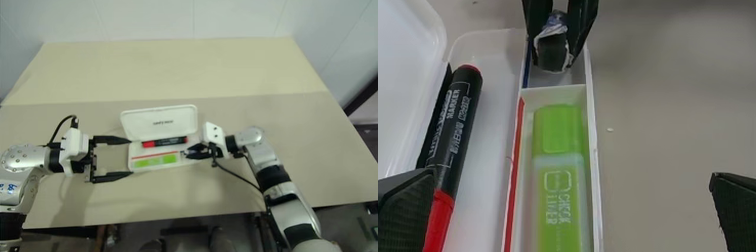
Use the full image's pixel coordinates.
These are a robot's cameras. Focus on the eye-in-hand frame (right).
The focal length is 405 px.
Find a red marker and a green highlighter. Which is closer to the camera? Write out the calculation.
Red marker: at (447, 156), depth ≈ 19.5 cm
Green highlighter: at (558, 218), depth ≈ 17.5 cm
Compare the depths: 17.5 < 19.5
Closer to the camera: green highlighter
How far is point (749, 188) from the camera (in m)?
0.09
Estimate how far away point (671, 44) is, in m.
0.26
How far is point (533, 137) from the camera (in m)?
0.21
